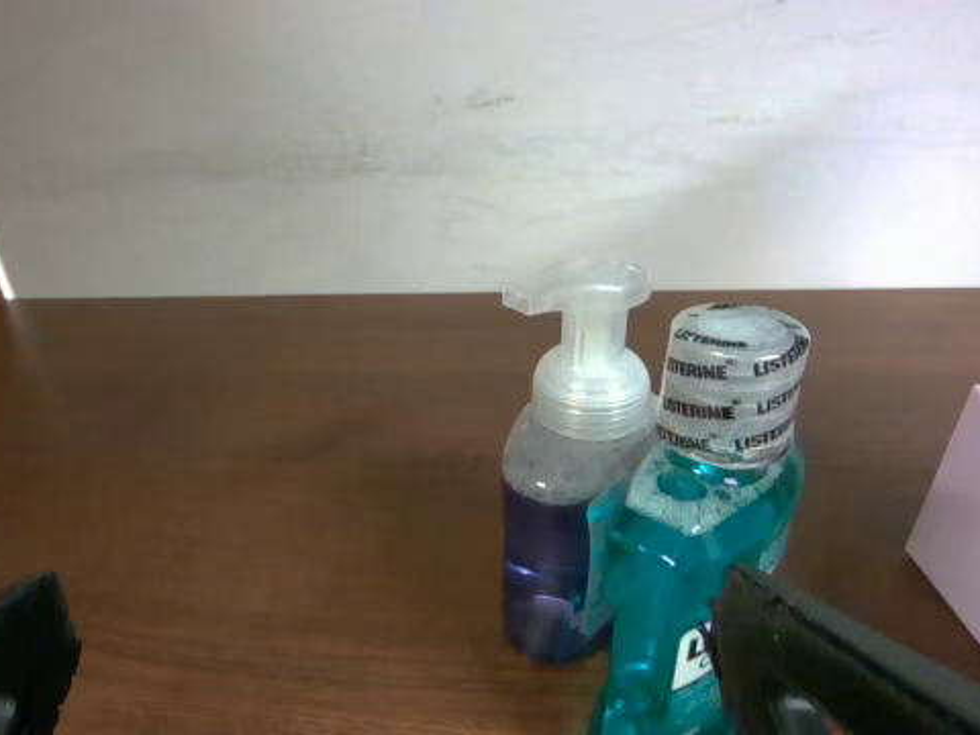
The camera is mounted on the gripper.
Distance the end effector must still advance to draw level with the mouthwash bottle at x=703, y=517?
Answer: 5.9 centimeters ahead.
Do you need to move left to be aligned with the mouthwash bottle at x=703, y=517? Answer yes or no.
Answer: No.
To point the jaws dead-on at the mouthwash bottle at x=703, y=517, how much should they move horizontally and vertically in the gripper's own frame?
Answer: You'd move 7.6 centimeters right and 3.2 centimeters down.
